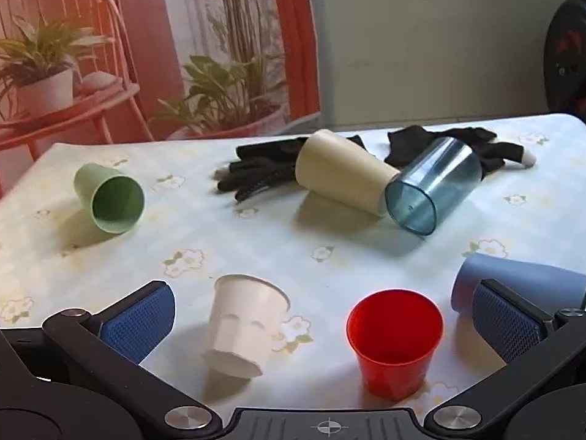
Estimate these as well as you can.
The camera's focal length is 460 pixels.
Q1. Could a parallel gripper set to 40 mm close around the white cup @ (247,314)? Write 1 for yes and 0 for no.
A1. 0

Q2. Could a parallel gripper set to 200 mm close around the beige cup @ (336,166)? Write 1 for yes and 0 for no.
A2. 1

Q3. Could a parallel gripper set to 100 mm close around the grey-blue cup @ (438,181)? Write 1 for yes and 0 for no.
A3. 1

